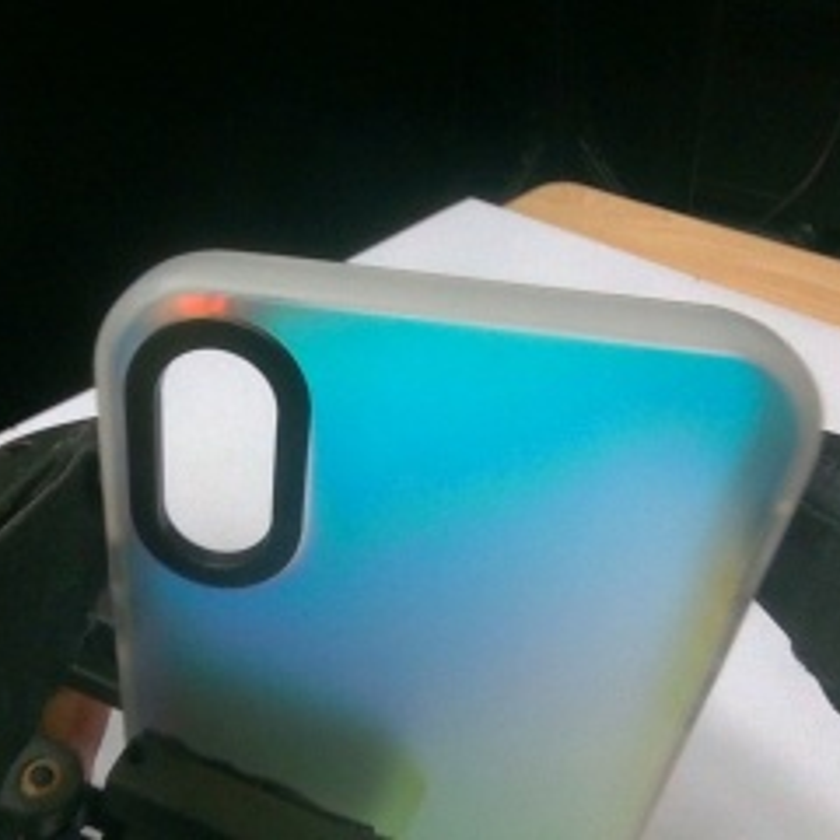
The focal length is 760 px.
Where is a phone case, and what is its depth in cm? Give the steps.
Location: (439, 656)
Opposite edges: (107, 521), (751, 592)
Size in pixels = sqrt((751 - 107)^2 + (592 - 521)^2) = 648 px
Real size: about 6.7 cm
Depth = focal length * real size / size in pixels = 760 * 6.7 / 648 = 7.9 cm
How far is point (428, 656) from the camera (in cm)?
8.3
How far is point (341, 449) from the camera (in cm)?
7.3
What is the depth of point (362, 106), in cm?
125.7
